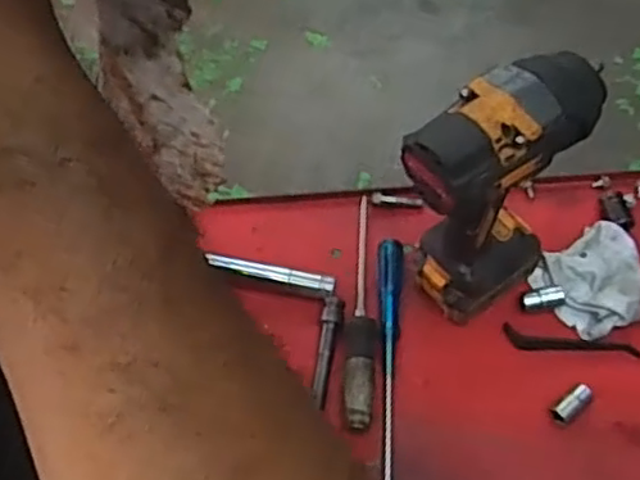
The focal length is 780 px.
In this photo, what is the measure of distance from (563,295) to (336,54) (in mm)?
567

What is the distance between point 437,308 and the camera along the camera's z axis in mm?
766

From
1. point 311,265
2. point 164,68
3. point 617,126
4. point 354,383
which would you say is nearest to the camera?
point 164,68

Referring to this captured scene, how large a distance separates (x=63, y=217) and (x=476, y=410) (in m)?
0.584

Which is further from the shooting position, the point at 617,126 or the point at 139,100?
the point at 617,126

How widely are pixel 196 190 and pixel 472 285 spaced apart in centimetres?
43.6

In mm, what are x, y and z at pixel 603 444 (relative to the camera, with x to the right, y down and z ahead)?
(248, 179, 690)

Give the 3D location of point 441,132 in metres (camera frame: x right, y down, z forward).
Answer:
(0.088, -0.077, 0.562)

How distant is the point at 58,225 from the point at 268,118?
0.953 m

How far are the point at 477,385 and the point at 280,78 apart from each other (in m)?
0.604

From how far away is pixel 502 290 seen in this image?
2.497ft

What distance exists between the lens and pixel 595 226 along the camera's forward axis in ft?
2.647

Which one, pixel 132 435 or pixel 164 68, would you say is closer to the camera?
pixel 132 435

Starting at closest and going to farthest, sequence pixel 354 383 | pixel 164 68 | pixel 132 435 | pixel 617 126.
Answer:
1. pixel 132 435
2. pixel 164 68
3. pixel 354 383
4. pixel 617 126

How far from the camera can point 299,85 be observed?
1.142 meters

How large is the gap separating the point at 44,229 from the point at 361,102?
3.119 ft

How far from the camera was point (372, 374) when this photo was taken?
730 millimetres

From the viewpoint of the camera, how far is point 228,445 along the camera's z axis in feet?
0.650

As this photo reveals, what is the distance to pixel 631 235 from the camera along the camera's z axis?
792 millimetres

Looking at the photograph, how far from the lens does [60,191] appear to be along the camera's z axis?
184mm

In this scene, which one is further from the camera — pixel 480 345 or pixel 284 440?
pixel 480 345

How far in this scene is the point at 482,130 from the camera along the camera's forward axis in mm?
552

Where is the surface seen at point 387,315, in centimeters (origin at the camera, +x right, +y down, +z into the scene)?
(6.6, 7.3, 75.9)
